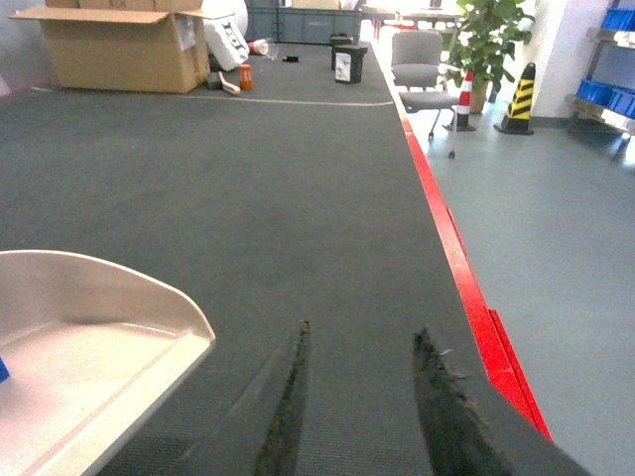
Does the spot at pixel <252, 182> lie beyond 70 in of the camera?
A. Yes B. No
B.
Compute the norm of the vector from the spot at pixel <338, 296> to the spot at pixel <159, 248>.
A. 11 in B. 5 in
A.
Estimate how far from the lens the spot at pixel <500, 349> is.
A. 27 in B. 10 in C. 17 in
C.
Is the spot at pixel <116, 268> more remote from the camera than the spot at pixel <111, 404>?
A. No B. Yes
B.
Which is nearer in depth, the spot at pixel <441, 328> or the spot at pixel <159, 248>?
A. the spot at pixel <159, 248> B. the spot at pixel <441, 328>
B.
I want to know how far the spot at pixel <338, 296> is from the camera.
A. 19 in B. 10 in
A.
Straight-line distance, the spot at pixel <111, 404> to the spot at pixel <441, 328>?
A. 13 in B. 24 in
A.
